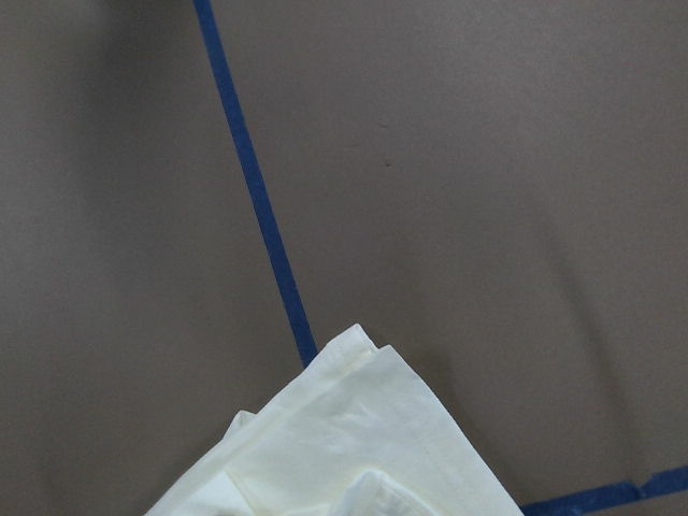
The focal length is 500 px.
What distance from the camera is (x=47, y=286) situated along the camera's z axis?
312mm

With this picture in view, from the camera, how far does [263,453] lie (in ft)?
0.869

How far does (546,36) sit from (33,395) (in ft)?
1.182

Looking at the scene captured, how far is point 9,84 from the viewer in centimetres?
33.4

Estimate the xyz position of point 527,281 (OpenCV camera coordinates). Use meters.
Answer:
(0.090, 0.012, 0.247)

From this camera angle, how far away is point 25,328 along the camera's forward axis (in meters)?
0.313

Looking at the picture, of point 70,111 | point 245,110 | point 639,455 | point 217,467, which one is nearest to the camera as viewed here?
point 639,455

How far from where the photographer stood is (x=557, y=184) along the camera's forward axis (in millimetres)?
247

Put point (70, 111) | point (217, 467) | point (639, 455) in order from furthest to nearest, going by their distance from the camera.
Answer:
point (70, 111), point (217, 467), point (639, 455)

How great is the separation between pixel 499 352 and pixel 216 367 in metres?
0.154

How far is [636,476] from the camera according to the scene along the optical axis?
0.227 m

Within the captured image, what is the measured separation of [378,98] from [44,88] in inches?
8.84

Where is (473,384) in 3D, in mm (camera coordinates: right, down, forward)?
(64, 64, 248)

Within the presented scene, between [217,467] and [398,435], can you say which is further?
[217,467]

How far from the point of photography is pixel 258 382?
27.5 cm

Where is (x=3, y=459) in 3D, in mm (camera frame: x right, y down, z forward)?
(-212, 126, 307)

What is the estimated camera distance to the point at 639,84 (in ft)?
0.795

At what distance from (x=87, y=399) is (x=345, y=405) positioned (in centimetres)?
16.0

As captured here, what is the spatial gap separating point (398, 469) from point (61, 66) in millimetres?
323

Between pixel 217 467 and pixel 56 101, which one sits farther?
pixel 56 101

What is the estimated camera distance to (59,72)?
1.065ft

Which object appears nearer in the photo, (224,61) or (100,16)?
(224,61)

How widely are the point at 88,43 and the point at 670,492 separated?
41.0cm
